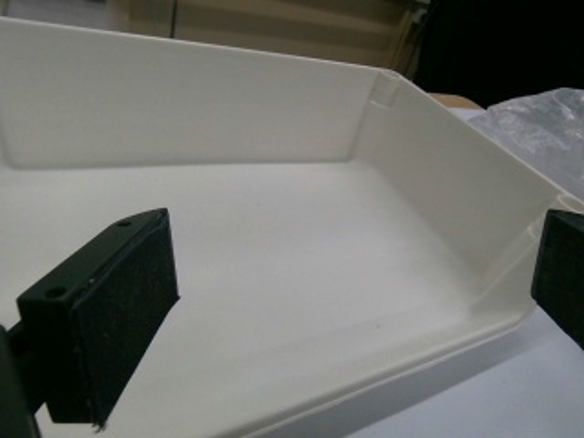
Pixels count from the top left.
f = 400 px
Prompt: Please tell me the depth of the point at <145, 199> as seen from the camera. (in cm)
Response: 25.1 centimeters

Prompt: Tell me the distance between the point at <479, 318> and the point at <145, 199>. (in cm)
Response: 21.4 centimeters

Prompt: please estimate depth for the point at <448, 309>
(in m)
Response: 0.234 meters

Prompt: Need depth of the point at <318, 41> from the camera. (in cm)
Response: 166.6 centimeters

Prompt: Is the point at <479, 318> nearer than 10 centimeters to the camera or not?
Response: nope

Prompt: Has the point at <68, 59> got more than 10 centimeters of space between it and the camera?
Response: yep

